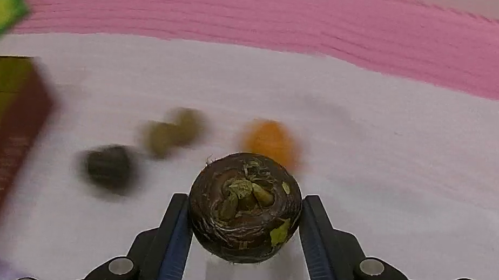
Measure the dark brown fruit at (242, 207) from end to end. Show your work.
True span: about 3.8 cm
Edge pixels: (189, 207), (301, 207)
Span in the image = 301 - 189 = 112 px
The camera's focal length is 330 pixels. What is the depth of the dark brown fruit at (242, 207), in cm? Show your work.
Distance from the camera = focal length * true span / span in the image = 330 * 3.8 / 112 = 11.2 cm
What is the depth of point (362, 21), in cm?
33.7
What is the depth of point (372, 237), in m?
0.183
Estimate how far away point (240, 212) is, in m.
0.106
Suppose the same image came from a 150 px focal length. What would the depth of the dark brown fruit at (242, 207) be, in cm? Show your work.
Distance from the camera = focal length * true span / span in the image = 150 * 3.8 / 112 = 5.1 cm
